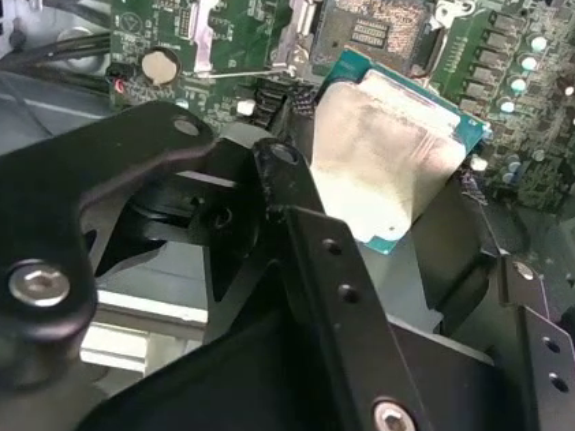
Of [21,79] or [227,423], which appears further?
[21,79]

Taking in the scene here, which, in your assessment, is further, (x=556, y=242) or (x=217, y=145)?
(x=556, y=242)

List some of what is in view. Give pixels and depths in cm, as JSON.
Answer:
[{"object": "cpu cover", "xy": [226, 15], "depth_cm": 30.1}]

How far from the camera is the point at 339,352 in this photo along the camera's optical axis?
6.8 cm

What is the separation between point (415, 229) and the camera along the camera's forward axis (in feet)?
0.505

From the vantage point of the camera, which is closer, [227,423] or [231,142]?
[227,423]

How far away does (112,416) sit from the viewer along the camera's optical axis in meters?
0.060

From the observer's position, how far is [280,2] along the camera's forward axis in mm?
293

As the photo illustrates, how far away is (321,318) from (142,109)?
0.055 metres

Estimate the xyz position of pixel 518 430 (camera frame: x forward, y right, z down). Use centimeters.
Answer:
(7.4, 3.2, 3.0)

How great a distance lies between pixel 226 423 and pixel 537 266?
29.6 centimetres

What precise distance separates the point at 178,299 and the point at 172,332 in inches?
0.62

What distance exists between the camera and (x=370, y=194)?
151mm

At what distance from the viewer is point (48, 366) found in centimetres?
6.3

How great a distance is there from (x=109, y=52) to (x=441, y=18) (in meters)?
0.192

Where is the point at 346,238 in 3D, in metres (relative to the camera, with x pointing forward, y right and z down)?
(0.091, 0.010, 0.004)

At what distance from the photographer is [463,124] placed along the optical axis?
0.449 feet

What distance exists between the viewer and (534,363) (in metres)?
0.083
